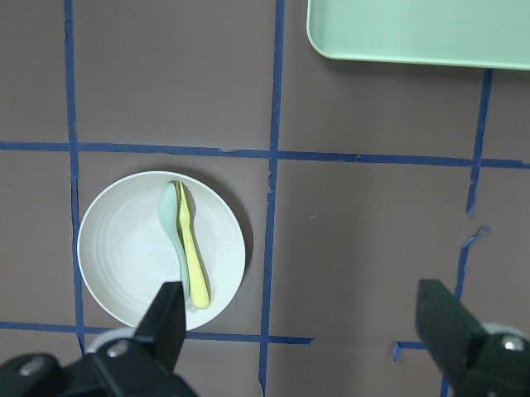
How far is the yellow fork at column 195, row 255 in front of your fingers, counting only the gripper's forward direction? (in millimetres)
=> 297
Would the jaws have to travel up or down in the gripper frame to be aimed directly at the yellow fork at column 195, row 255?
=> down
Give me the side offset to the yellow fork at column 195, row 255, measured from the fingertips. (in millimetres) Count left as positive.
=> +112
